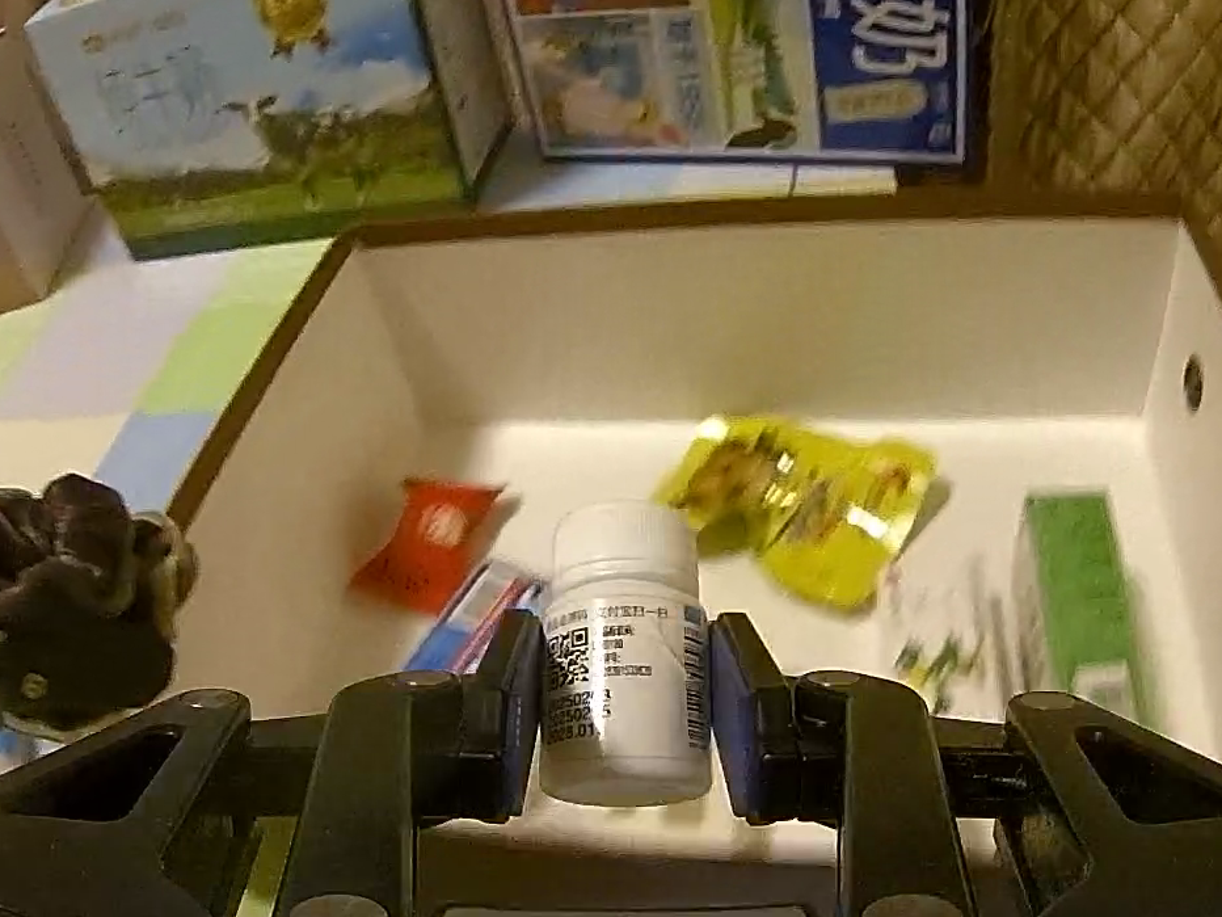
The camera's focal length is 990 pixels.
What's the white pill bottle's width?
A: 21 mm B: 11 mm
A
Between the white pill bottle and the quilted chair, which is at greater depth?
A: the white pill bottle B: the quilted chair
B
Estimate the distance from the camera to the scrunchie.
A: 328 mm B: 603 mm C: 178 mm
C
